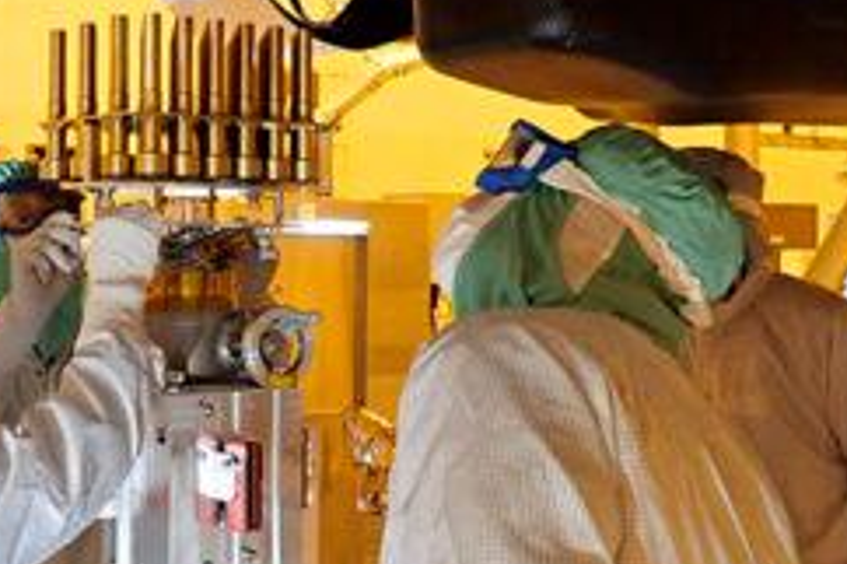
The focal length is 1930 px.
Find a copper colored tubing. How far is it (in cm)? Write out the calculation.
Pixel: (89, 103)
Opposite edges: (85, 26), (89, 180)
Size in pixels = sqrt((89 - 85)**2 + (180 - 26)**2) = 154 px
Real size ~ 17.0 cm
Distance = focal length * real size / size in pixels = 1930 * 17.0 / 154 = 213.1 cm
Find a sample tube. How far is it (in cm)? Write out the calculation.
Pixel: (152, 103)
Opposite edges: (152, 15), (152, 176)
Size in pixels = 176 - 15 = 161 px
Real size ~ 17.3 cm
Distance = focal length * real size / size in pixels = 1930 * 17.3 / 161 = 207.4 cm
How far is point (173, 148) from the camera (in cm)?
206.8
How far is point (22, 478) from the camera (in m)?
1.726
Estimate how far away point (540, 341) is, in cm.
157.0
